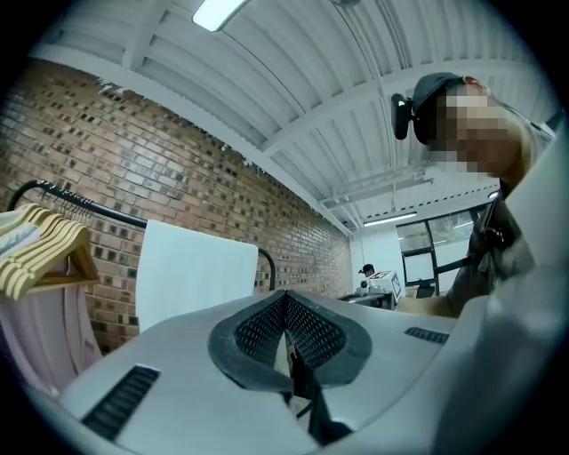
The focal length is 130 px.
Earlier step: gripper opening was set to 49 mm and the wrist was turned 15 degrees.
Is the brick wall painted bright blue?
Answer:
No, the bricks are brown and tan.
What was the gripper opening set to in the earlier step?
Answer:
49 mm
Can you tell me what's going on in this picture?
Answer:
A fisheye view from a gripper shows a room with a brick wall, a black rack holding wooden hangers and a white cloth, and a person in a dark cap on the right.
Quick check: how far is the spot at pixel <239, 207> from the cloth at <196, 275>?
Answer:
approx. 0.74 m
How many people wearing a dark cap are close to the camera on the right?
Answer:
Just one.
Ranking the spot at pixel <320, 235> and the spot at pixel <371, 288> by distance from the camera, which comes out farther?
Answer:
the spot at pixel <320, 235>
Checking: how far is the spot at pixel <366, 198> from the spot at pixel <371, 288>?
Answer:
approx. 2.39 m
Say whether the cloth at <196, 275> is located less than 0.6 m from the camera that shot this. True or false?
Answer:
true
